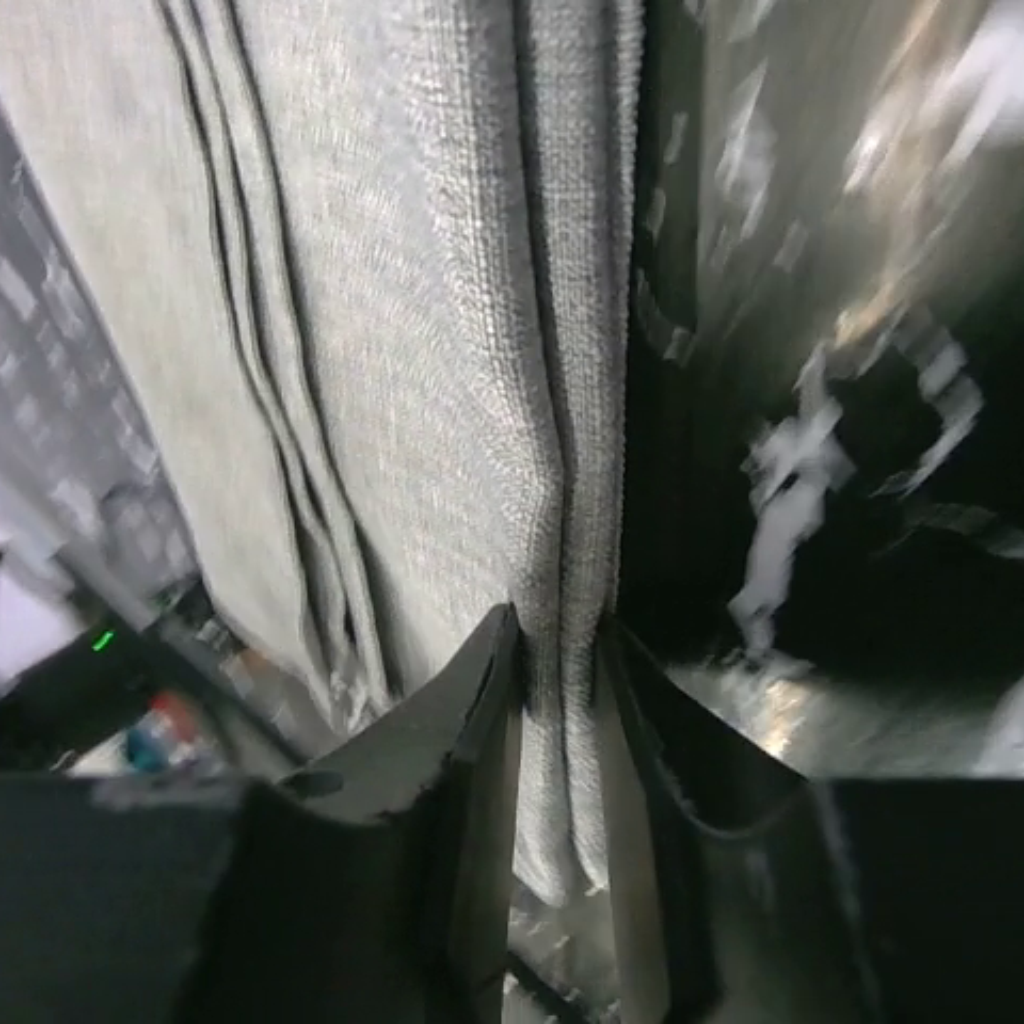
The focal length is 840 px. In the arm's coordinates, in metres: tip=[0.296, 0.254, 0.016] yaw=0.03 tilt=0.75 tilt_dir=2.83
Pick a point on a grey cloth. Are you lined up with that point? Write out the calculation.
Grey cloth: at (342, 214)
Going straight down, the gripper lands at: (571, 613)
Gap right in the picture ≈ -0.045 m
Gap up in the picture ≈ 0.063 m
Picture right, in the arm's axes = (cos(yaw), sin(yaw)) = (cos(0.03), sin(0.03)) = (1.000, 0.030)
Picture up, in the arm's axes = (-sin(yaw), cos(yaw)) = (-0.030, 1.000)
Move = gap right · picture right + gap up · picture up = -0.045 · (1.000, 0.030) + 0.063 · (-0.030, 1.000) = (-0.047, 0.062) m
Target = tip + move = (0.296, 0.254) + (-0.047, 0.062) = (0.249, 0.316) m
Distance to move = √((-0.047)² + 0.062²) = 0.078 m
Lined up (within 0.02 m)? 0.078 ≥ 0.02, so no
